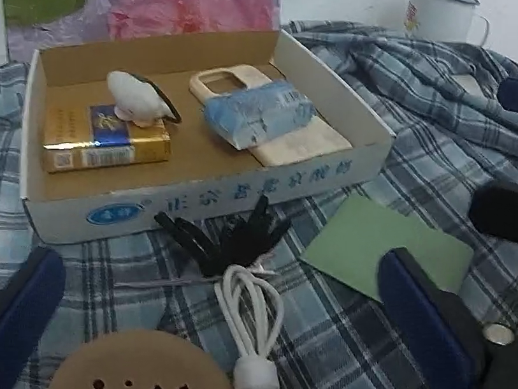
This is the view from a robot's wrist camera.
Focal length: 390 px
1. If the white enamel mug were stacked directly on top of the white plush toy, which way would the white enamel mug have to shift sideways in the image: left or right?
left
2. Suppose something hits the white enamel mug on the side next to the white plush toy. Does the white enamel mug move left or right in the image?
right
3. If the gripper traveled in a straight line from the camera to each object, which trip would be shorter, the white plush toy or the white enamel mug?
the white plush toy
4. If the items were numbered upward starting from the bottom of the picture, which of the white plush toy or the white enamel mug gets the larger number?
the white enamel mug
